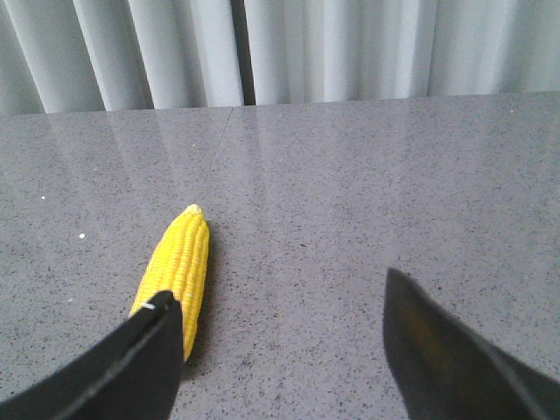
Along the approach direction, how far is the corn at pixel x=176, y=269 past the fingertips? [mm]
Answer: 196 mm.
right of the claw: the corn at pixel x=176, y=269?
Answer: No.
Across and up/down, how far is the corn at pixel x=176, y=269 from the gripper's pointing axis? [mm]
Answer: Left by 83 mm; down by 97 mm.
